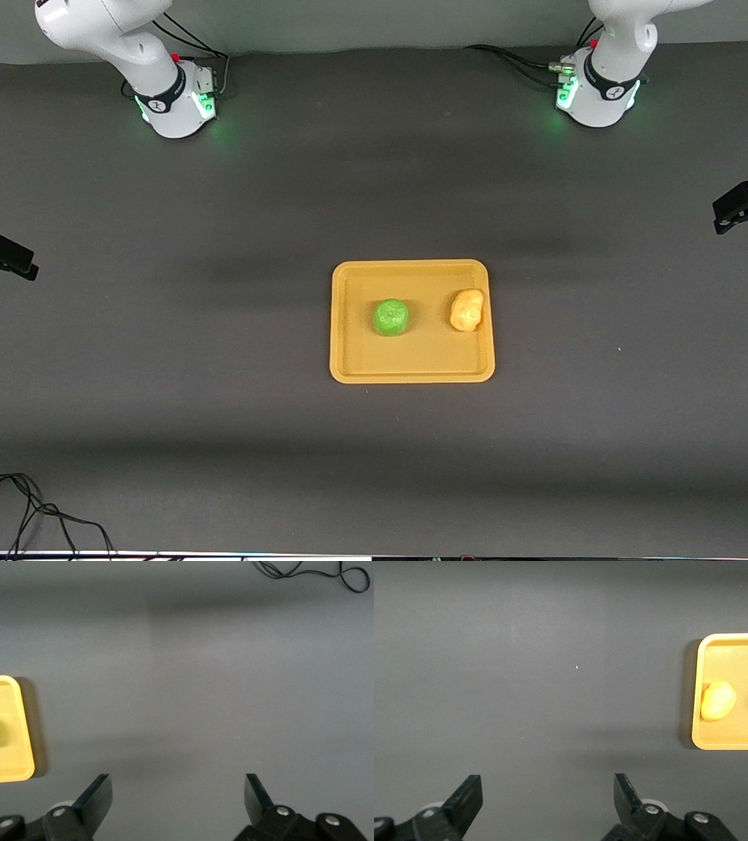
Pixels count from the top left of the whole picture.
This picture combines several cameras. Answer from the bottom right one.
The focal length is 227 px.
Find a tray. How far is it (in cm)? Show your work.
Position in the image: (698, 735)
Edges: (719, 634), (719, 748)
Apparent span = 748 - 634 = 114 px
Real span ~ 25.8 cm
Distance = focal length * real span / apparent span = 227 * 25.8 / 114 = 51.4 cm
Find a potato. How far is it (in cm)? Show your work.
Position in the image: (717, 701)
Edges: (718, 681), (718, 719)
Apparent span = 719 - 681 = 38 px
Real span ~ 8.4 cm
Distance = focal length * real span / apparent span = 227 * 8.4 / 38 = 50.2 cm
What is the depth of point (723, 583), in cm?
49.6
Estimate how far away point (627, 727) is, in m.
0.551
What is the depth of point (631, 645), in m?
0.523
